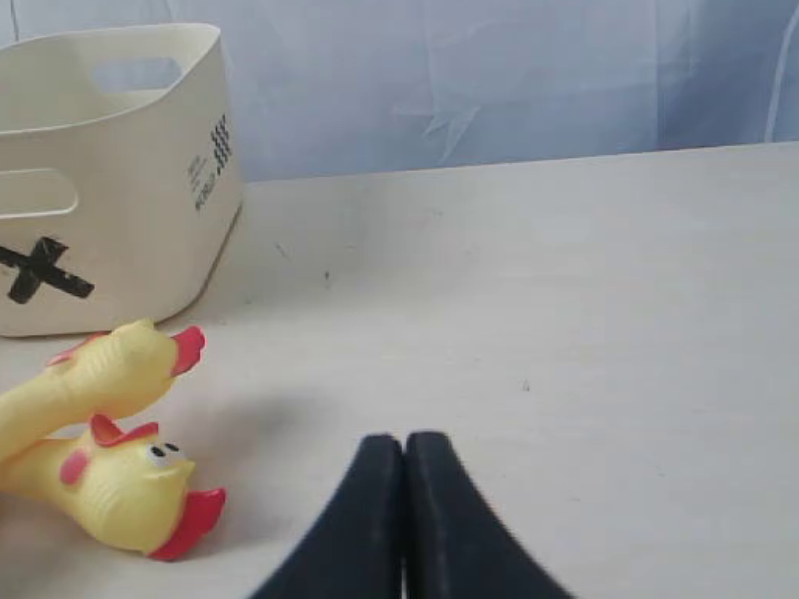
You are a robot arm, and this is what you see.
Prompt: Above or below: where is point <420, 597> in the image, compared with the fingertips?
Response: Below.

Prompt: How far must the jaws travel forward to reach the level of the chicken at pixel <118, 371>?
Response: About 22.0 cm.

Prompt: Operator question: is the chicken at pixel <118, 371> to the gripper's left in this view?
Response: Yes.

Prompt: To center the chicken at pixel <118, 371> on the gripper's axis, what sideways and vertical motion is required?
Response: Left 12.9 cm, then down 9.1 cm.

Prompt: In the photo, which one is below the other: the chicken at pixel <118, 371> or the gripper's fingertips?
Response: The gripper's fingertips.

